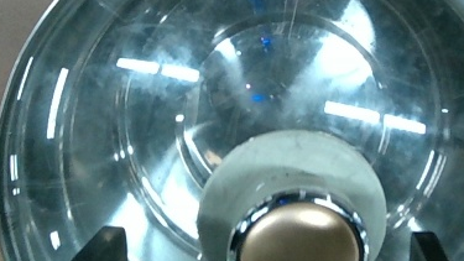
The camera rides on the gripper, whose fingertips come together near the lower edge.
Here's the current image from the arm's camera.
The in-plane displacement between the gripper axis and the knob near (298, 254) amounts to 1 centimeter to the right and 1 centimeter up.
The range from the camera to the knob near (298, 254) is 14 centimeters.
